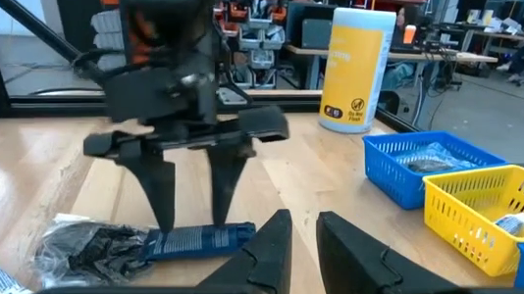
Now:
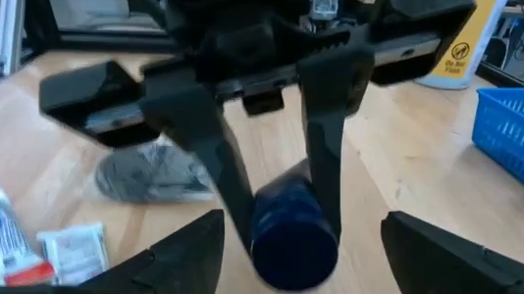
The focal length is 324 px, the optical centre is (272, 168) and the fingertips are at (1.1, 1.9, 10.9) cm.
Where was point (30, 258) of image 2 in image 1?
[24, 292]
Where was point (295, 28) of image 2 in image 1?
[201, 123]
